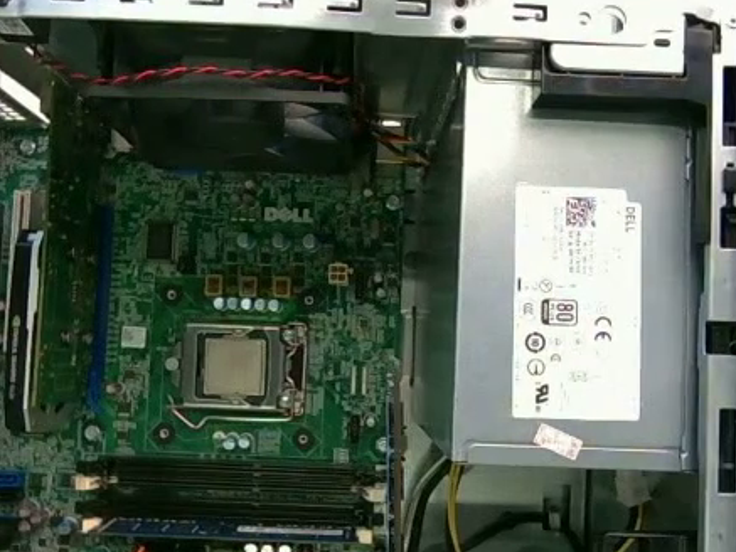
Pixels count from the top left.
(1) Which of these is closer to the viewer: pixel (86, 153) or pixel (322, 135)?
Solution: pixel (322, 135)
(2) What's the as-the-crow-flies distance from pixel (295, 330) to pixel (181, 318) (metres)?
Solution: 0.063 m
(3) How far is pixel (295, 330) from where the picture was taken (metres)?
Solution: 0.356 m
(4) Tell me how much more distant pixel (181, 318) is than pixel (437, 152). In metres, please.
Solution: 0.058 m
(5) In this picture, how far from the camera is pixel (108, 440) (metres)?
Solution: 0.348 m
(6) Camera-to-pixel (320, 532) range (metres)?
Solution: 0.330 m
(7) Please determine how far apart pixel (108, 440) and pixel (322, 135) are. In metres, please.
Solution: 0.201 m
